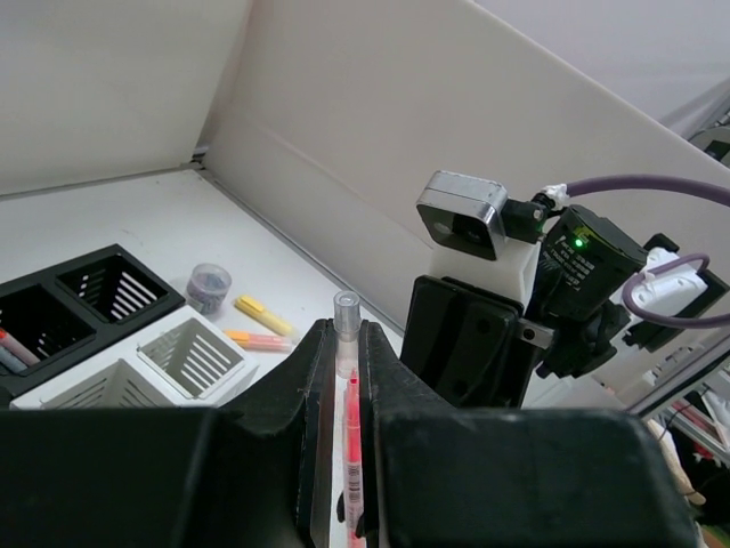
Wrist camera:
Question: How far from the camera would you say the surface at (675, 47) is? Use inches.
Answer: 35.3 in.

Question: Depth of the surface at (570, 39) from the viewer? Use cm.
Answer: 95.3 cm.

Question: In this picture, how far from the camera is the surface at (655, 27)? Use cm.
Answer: 89.7 cm.

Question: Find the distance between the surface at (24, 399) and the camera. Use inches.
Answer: 13.4 in.

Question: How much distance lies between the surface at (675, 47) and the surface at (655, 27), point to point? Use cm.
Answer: 5.7 cm.

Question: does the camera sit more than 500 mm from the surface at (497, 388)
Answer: No.

